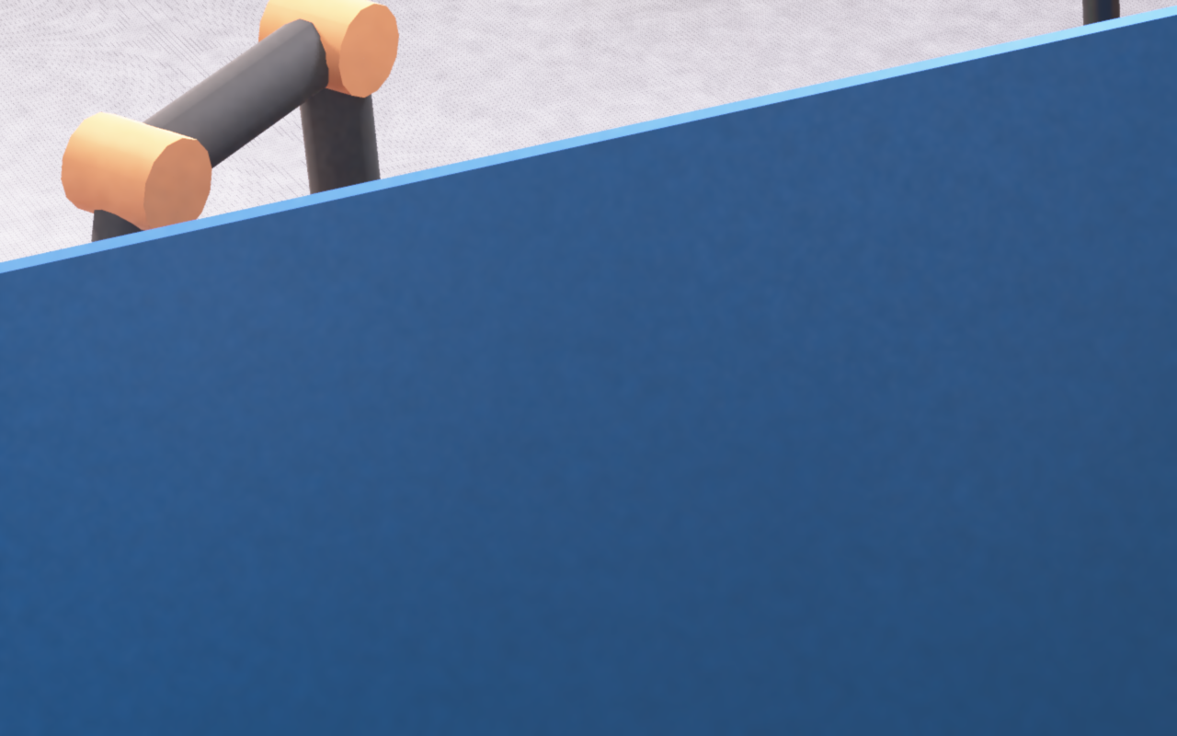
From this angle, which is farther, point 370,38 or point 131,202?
point 370,38

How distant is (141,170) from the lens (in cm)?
299.7

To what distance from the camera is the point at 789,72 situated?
6.166m

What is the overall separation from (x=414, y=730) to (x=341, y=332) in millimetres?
467

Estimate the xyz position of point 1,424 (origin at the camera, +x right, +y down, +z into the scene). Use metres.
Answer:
(-0.518, 0.050, 2.776)

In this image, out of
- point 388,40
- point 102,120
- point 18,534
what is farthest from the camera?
point 388,40

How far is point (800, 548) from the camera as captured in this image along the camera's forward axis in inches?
128.93

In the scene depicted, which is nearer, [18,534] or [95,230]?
[18,534]

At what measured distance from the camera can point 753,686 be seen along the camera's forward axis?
10.924 ft

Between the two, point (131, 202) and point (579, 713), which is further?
point (579, 713)

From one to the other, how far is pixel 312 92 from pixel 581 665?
2.115 feet

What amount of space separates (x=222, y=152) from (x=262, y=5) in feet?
11.300

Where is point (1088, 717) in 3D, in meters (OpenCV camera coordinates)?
(0.570, 0.398, 3.590)

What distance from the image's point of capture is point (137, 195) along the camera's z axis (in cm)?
299.9

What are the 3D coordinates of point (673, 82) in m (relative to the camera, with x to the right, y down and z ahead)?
(0.166, -0.556, 6.128)

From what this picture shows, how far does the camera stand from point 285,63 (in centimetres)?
316.8

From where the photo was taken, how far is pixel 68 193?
3059 millimetres

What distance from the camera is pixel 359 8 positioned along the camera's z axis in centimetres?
320.6

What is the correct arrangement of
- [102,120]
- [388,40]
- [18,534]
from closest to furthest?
[18,534] → [102,120] → [388,40]

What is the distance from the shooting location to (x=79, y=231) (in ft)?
18.298

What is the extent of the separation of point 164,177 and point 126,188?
0.037 m

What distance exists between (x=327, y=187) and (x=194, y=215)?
0.908 feet

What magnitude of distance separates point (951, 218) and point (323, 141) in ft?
2.160
